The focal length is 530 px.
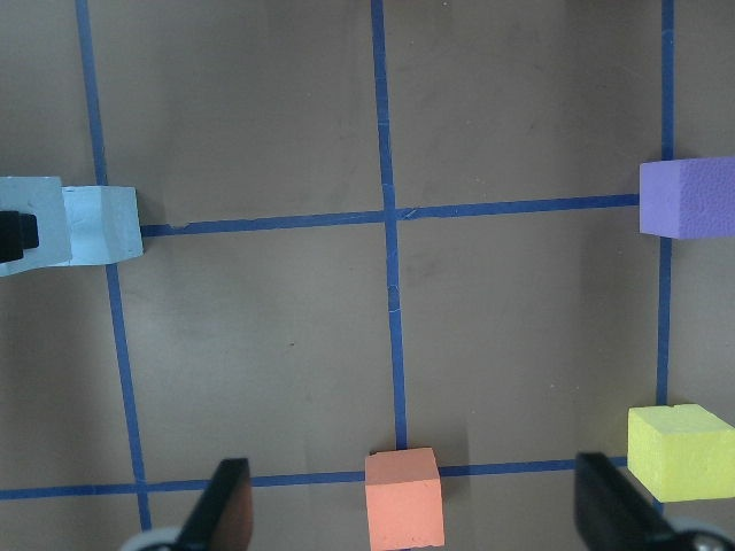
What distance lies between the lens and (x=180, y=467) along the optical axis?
49.2 centimetres

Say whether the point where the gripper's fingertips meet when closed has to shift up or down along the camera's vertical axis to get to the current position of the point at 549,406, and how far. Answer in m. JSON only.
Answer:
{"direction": "down", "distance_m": 0.061}

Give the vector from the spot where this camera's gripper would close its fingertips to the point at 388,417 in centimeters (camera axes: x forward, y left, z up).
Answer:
(32.3, -0.5, -7.1)

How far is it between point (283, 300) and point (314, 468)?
0.525ft

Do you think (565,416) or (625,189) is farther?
(565,416)

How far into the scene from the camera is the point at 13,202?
338 mm

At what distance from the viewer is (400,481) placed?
43.2 cm

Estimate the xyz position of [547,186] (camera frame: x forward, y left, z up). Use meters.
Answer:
(0.452, -0.150, 0.075)

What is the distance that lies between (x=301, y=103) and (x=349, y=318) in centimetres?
18.7

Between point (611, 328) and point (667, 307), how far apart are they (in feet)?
0.170

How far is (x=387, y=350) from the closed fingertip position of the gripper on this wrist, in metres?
0.314

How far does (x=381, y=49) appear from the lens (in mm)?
437

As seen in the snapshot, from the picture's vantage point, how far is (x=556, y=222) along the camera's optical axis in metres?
0.456

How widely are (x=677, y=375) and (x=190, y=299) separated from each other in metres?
0.437

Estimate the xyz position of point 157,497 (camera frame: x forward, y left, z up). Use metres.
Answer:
(0.497, 0.197, -0.207)

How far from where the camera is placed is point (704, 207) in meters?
0.392

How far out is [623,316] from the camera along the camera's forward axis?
18.42 inches

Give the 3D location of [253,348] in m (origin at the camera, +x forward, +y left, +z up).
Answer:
(0.475, 0.104, -0.065)

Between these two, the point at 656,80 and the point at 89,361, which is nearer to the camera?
the point at 656,80

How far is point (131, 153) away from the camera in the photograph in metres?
0.451

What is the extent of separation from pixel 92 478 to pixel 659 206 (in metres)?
0.549

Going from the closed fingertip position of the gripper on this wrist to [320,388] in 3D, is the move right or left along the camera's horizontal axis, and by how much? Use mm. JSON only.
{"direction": "left", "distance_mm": 56}

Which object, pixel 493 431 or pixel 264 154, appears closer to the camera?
pixel 264 154

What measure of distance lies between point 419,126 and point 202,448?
1.134 feet

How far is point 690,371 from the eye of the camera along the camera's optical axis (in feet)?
1.558
